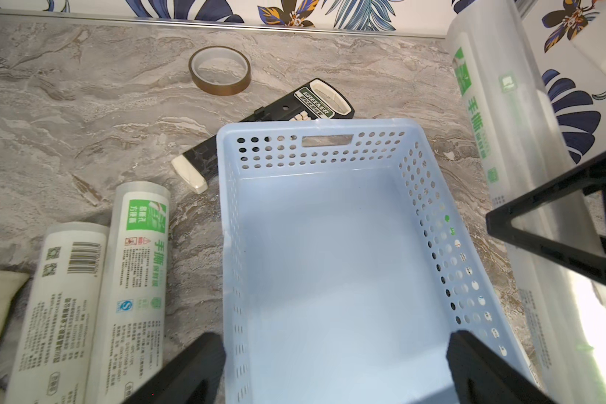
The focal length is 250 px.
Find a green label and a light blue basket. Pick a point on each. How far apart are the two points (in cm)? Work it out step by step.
Green label: pixel (147, 212), depth ≈ 24.5 cm
Light blue basket: pixel (355, 276), depth ≈ 30.6 cm
Offset in the image plane ≈ 22.4 cm
Depth offset = 30.6 − 24.5 = 6.1 cm
Distance = √(offset in the image plane² + depth offset²) = √(22.4² + 6.1²) = 23.2 cm
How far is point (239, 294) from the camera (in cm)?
23.4
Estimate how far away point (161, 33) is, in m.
0.418
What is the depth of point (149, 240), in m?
0.236
